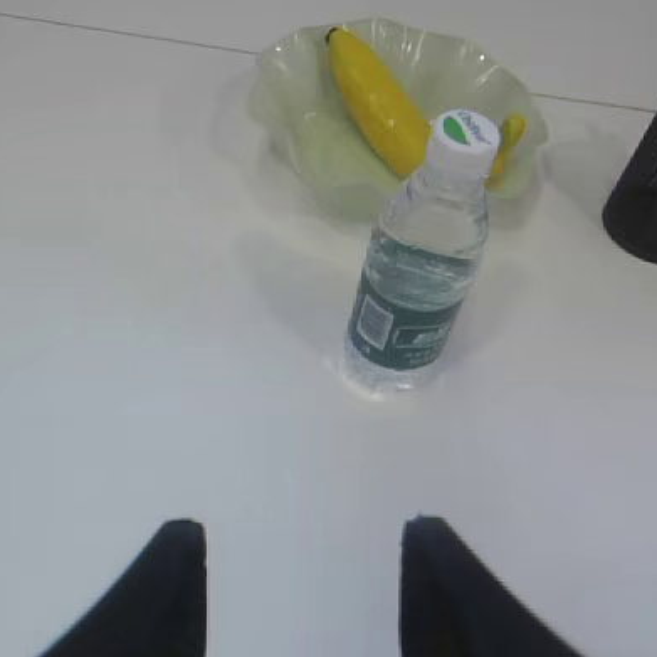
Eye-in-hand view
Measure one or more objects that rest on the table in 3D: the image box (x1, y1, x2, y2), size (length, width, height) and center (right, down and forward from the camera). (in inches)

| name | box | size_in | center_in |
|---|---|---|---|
| clear plastic water bottle | [343, 109, 501, 397] | [1.8, 1.7, 7.0] | [1.9, -1.0, 17.6] |

